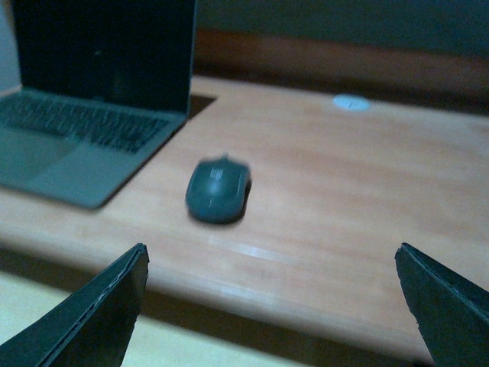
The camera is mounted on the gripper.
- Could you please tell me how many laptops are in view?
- One laptop.
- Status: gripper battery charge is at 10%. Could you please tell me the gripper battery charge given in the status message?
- The gripper battery charge is at 10%.
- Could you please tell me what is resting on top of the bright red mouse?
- The mouse is actually dark teal rather than bright red, and nothing is resting on it.
- how far left or right do the fingers have to go to be in line with the mouse at column 219, row 192
- Probably 3.3 cm left.
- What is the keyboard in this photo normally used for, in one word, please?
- Typing
